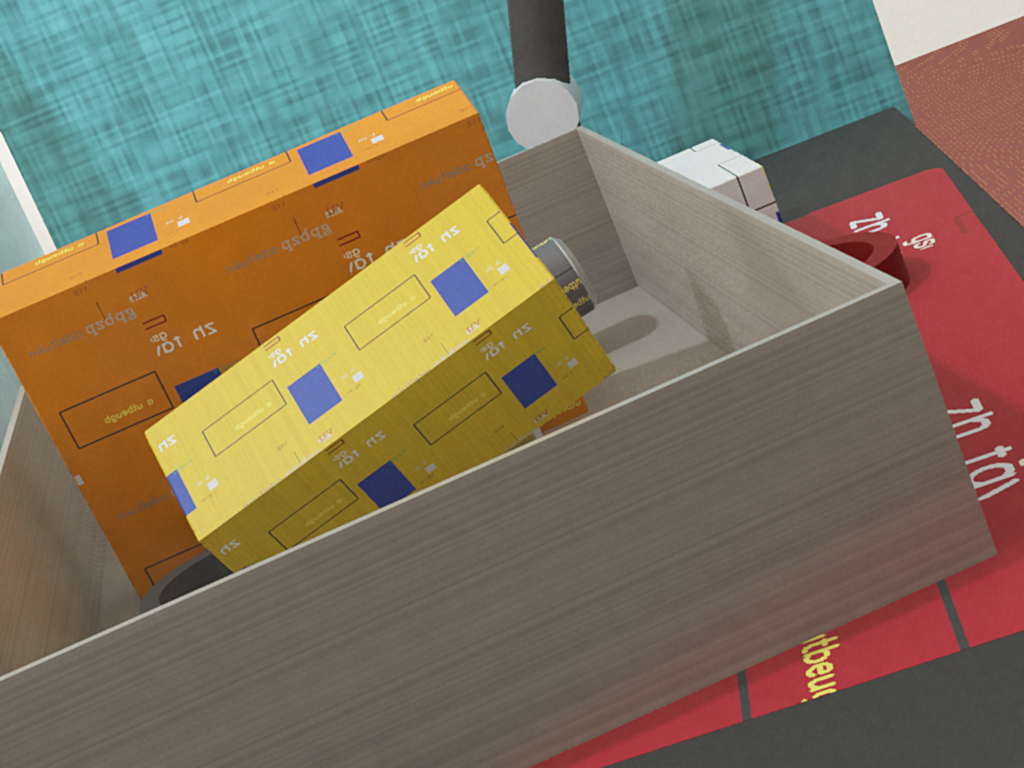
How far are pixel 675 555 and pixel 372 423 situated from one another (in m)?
0.148

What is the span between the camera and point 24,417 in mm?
1181

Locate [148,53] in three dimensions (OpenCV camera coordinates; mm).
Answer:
(-288, -262, 1567)

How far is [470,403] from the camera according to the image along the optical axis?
85.0cm

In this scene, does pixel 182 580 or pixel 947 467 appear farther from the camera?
pixel 182 580

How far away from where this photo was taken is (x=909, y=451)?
769 millimetres

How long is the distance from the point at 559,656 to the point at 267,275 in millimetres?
361

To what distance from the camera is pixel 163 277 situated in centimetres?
103.4

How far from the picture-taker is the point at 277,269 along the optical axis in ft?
3.443

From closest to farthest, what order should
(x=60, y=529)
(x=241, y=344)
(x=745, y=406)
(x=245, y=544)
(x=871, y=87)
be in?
(x=745, y=406) < (x=245, y=544) < (x=241, y=344) < (x=60, y=529) < (x=871, y=87)

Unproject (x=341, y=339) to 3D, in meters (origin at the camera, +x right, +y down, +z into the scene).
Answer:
(-0.074, -0.019, 0.856)

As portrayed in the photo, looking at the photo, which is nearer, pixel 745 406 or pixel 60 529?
pixel 745 406

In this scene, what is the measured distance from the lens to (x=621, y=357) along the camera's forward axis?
1217 millimetres

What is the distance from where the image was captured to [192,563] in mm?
1078

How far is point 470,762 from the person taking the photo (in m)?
0.766

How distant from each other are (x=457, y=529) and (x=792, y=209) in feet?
2.342

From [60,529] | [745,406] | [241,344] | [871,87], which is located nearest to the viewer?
[745,406]

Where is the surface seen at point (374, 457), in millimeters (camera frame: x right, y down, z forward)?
(-59, 31, 844)

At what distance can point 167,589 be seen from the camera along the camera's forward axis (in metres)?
1.060

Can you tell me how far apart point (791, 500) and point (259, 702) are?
0.218 m

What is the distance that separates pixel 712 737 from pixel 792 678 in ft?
0.137

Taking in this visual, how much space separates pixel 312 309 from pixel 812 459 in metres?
0.240

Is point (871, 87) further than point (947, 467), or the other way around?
point (871, 87)
